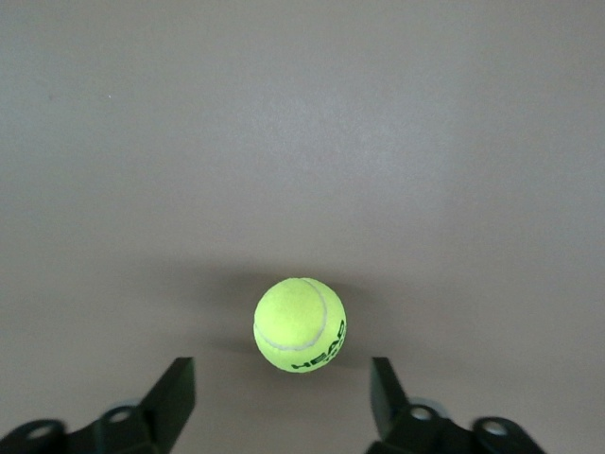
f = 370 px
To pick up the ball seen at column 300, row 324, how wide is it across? Around 6.5 centimeters.
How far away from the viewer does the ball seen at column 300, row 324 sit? Around 24.3 centimeters.
